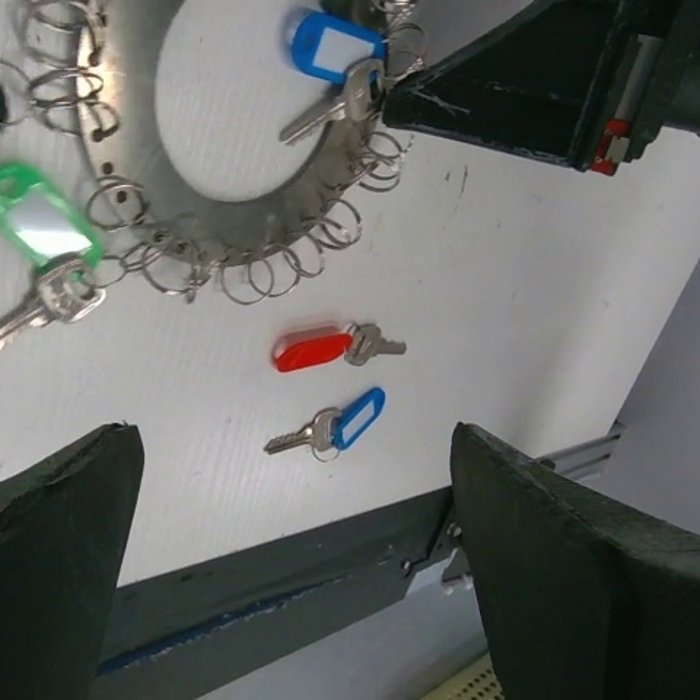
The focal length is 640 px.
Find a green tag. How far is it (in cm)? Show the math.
Position in the image: (29, 212)
Edge pixels: (15, 246), (63, 195)
Apparent span = sqrt((63 - 15)^2 + (246 - 195)^2) = 70 px
Physical span ≈ 2.2 cm
Distance = focal length * physical span / apparent span = 640 * 2.2 / 70 = 20.1 cm
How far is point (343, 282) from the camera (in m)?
0.31
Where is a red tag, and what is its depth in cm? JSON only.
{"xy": [318, 350], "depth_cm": 31.5}
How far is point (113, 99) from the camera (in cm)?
19.7
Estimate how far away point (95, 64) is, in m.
0.19
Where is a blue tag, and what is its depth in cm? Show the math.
Position in the image: (360, 414)
Edge pixels: (334, 441), (382, 390)
Apparent span = sqrt((382 - 334)^2 + (441 - 390)^2) = 70 px
Physical span ≈ 4.3 cm
Distance = focal length * physical span / apparent span = 640 * 4.3 / 70 = 39.3 cm
